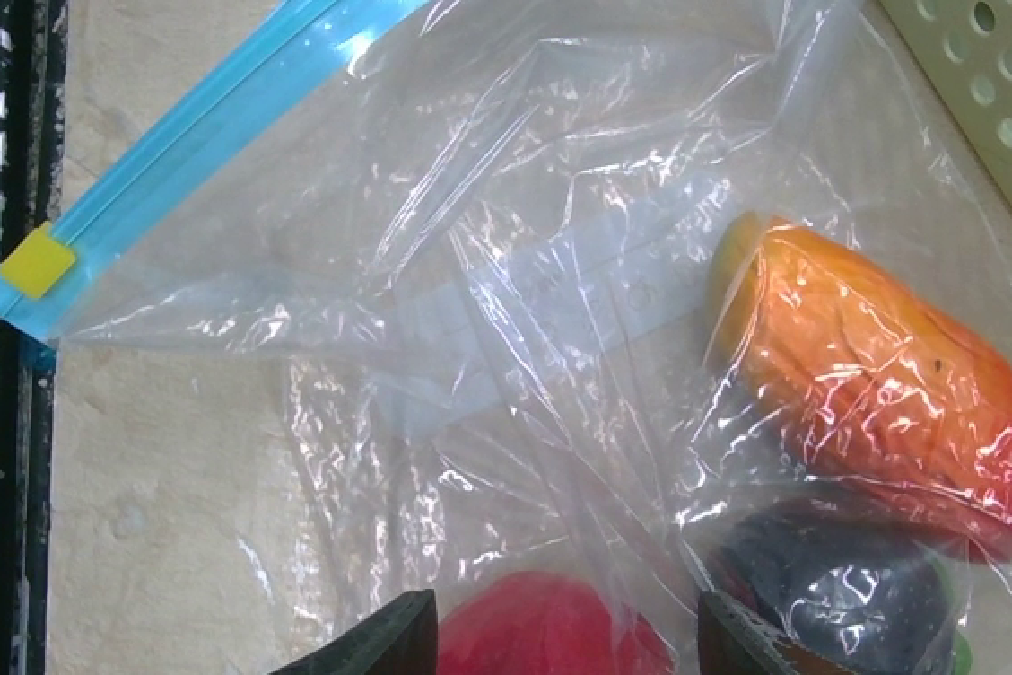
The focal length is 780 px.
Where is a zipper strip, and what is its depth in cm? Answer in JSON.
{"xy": [345, 4], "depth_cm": 15.1}
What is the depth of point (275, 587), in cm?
23.3
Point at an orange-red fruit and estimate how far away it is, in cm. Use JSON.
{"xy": [905, 412], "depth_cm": 19.2}
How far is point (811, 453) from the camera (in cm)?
20.4
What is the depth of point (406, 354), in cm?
23.7
